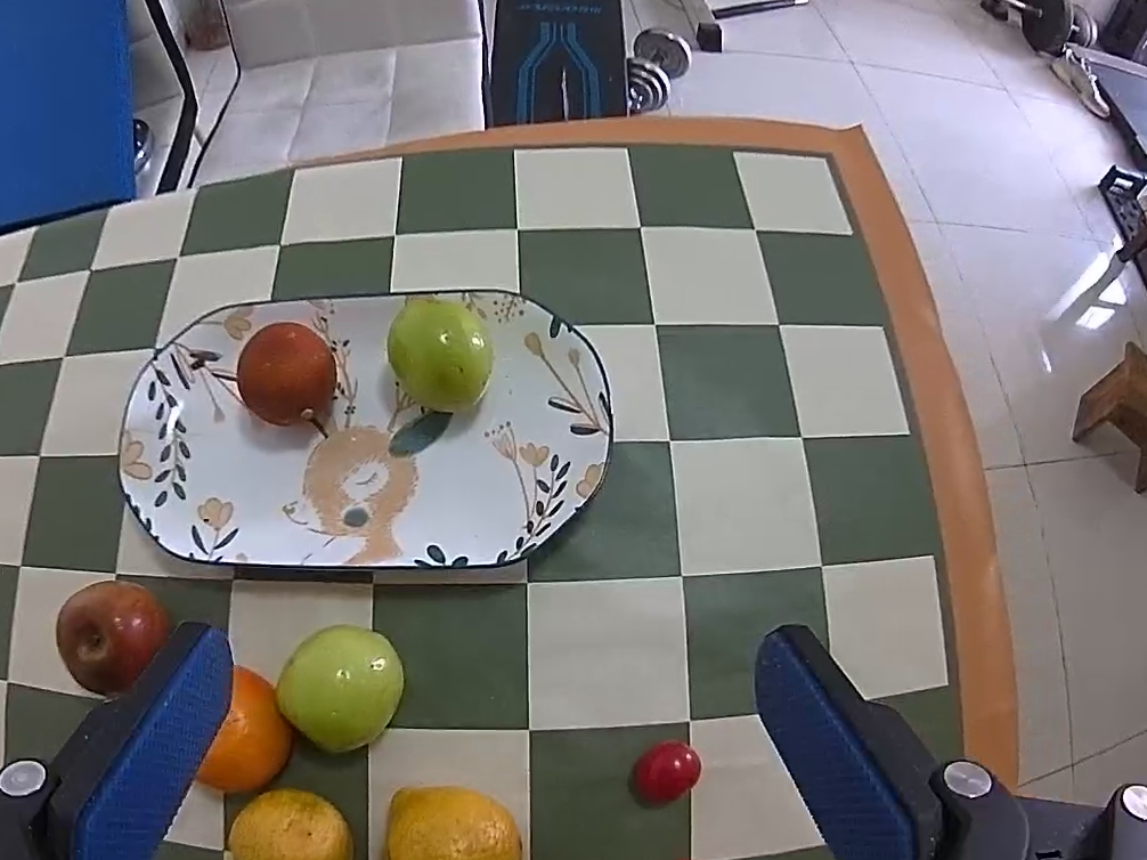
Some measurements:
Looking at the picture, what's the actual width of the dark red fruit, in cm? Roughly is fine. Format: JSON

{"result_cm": 6}

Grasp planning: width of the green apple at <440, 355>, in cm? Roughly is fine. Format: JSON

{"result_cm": 5}

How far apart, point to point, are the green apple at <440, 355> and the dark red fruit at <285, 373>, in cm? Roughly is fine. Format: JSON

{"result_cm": 8}

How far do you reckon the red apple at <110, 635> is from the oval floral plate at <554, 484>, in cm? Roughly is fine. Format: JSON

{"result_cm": 24}

